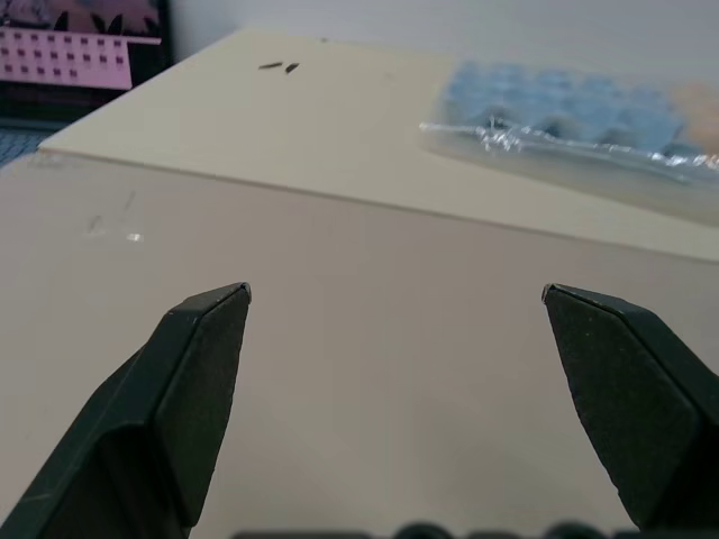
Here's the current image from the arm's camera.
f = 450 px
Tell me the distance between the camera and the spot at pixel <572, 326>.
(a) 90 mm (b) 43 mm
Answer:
a
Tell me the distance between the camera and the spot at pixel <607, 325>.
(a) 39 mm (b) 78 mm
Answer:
b
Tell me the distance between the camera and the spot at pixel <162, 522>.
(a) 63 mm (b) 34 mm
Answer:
a
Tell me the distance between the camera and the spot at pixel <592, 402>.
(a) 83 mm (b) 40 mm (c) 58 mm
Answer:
a
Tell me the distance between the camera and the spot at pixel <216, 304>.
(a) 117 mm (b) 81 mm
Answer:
b
